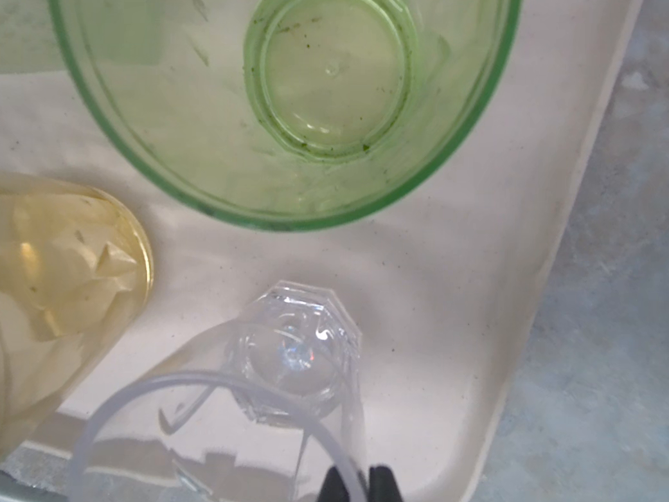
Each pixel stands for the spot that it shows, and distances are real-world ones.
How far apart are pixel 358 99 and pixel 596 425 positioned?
14.2 cm

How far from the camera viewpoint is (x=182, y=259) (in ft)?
0.523

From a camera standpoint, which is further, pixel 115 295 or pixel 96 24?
pixel 115 295

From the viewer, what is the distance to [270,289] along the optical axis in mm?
157

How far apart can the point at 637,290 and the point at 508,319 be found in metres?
0.048

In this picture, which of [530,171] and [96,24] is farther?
[530,171]

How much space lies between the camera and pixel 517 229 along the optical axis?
14.4cm

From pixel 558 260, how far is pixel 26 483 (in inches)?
8.99

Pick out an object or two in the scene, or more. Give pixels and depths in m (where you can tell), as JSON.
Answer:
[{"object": "tray", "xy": [475, 293], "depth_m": 0.150}, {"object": "clear glass", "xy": [289, 352]}, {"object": "green glass", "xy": [329, 66]}]

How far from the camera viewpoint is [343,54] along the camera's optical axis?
0.457 feet

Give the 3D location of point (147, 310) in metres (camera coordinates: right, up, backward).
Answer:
(-0.069, -0.021, -0.165)

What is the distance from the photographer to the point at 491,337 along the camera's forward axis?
15.1 centimetres

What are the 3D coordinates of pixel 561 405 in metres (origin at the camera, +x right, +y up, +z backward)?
(0.085, -0.054, -0.158)

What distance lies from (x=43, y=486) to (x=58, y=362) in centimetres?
11.9

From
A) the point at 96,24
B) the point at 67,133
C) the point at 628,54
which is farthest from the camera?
the point at 67,133

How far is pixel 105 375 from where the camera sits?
17.2 cm

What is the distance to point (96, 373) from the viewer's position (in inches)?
6.75

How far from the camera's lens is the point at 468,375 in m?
0.156
